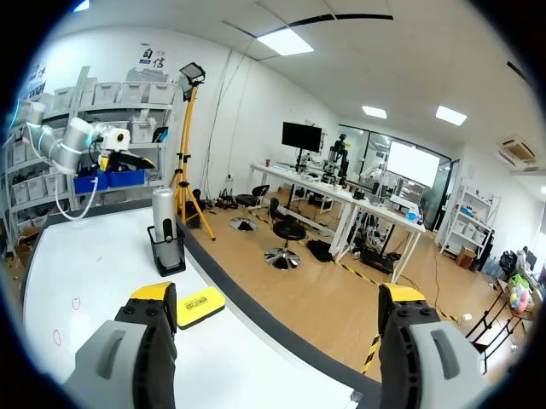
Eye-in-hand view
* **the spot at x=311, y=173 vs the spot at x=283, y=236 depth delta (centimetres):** 114
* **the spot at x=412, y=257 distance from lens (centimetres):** 229
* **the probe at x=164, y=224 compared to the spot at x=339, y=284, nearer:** probe at x=164, y=224
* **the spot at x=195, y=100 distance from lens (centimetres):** 203
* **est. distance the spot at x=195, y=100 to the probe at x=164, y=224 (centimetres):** 250
